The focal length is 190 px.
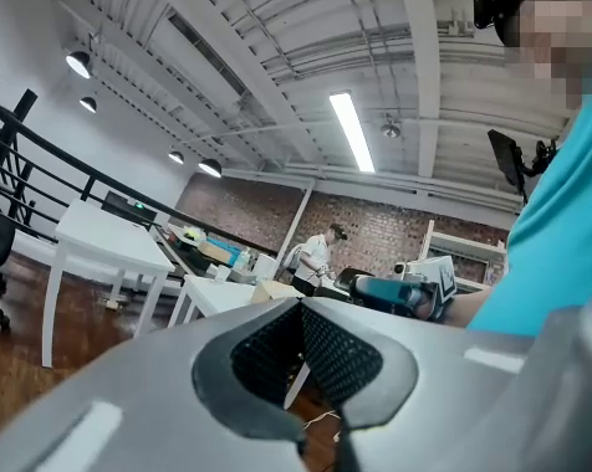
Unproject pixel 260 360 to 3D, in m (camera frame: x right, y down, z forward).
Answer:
(-0.016, 0.058, 0.080)

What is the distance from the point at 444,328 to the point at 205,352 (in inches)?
3.69

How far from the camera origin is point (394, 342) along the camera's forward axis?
6.6 centimetres

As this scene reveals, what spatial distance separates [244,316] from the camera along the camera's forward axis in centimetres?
8.6

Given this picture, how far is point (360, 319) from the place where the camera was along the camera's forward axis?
8.4 cm

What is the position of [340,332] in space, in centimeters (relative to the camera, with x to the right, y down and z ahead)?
(2.0, 4.5, 8.3)

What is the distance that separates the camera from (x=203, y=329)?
0.072 metres

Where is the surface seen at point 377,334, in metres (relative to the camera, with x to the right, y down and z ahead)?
(0.034, 0.042, 0.072)

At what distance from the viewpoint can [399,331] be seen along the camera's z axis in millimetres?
72

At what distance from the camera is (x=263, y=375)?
0.082 metres

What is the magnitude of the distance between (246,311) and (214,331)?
0.023m

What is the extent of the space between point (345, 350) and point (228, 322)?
0.176ft

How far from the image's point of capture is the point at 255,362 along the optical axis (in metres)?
0.077

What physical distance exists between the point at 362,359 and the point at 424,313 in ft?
0.702

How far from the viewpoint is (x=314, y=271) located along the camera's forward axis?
8.203ft

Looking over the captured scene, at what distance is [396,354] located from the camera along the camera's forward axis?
0.193 feet
